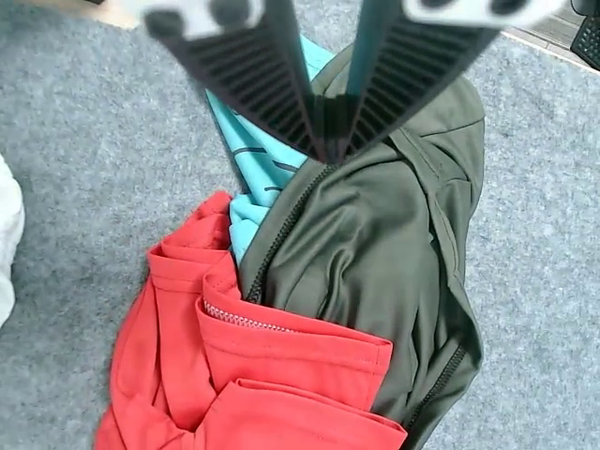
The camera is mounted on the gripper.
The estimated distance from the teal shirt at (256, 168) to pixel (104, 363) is 14.1 centimeters.
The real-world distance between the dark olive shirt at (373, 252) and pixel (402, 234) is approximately 1.9 centimeters.
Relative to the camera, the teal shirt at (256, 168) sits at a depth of 25.7 centimeters.
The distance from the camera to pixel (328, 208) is 23.8 centimeters.
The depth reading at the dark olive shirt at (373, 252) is 23.6 centimeters.
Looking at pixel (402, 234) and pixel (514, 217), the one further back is pixel (514, 217).
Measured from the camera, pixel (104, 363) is 24.1 centimeters away.
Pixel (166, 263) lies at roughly 22.8 centimeters from the camera.
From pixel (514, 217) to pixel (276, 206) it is 18.7 centimeters.
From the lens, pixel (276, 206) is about 23.6 centimeters away.
